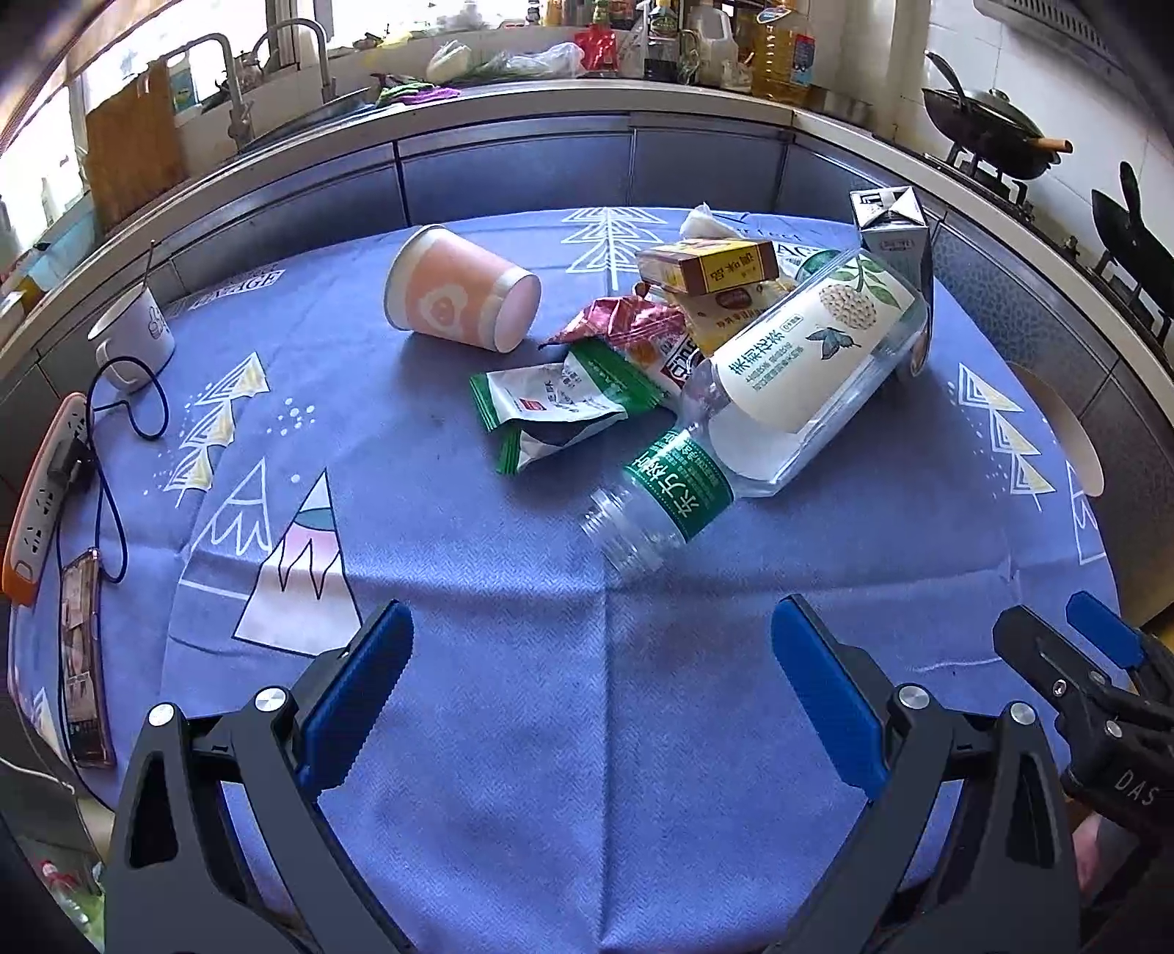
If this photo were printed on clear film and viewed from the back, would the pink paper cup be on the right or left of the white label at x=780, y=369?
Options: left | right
right
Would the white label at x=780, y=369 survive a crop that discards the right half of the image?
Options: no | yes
no
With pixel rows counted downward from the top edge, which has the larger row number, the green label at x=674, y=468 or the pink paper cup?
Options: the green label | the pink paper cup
the green label
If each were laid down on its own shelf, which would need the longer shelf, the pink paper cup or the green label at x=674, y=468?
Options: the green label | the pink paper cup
the pink paper cup
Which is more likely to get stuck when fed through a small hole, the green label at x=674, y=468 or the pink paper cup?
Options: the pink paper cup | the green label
the pink paper cup
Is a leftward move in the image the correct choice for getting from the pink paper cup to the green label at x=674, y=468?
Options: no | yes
no
